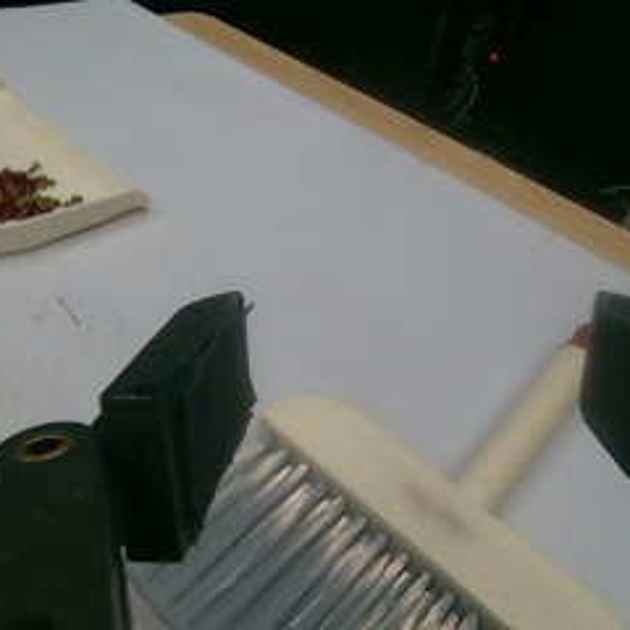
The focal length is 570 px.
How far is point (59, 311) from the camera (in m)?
0.267
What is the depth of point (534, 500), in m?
0.245
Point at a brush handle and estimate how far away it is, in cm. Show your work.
Location: (497, 465)
Edge pixels: (514, 401), (551, 430)
Size in pixels = sqrt((551 - 514)^2 + (430 - 401)^2) = 47 px
Actual size ≈ 2.0 cm
Distance = focal length * actual size / size in pixels = 570 * 2.0 / 47 = 24.3 cm
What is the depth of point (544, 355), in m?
0.315
